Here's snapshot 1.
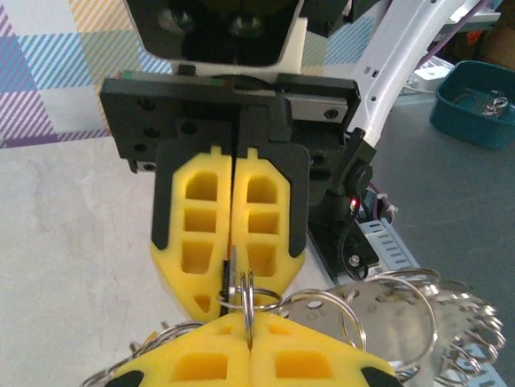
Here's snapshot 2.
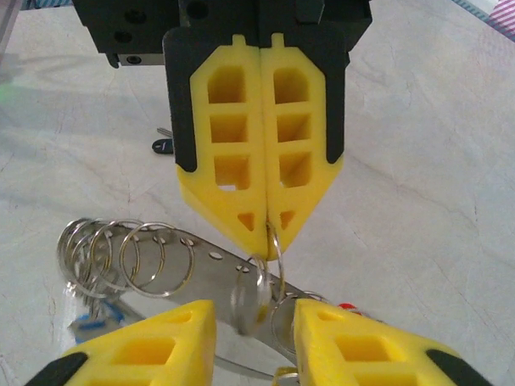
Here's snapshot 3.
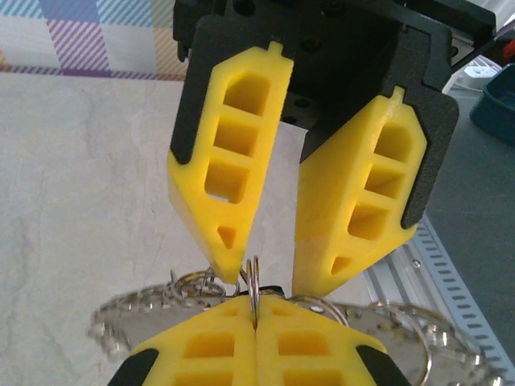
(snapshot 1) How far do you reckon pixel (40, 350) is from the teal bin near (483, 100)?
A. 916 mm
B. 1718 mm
A
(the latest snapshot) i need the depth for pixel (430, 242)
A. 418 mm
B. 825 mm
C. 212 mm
A
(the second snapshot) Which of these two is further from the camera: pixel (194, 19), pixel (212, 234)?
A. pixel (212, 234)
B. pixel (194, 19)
A
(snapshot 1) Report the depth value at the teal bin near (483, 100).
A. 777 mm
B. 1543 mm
A
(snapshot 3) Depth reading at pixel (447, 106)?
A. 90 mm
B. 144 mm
A
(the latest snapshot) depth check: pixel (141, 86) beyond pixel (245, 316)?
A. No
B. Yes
B
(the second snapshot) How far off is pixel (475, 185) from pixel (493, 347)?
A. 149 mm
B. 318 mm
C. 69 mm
A
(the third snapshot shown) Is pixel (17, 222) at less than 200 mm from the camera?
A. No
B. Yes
A
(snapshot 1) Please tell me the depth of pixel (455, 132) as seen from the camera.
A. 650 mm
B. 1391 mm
A
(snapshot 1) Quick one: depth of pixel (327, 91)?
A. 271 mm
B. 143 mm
B
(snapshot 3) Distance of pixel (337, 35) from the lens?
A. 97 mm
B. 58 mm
A
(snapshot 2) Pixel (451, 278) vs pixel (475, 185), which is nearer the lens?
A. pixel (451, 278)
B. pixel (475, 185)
A
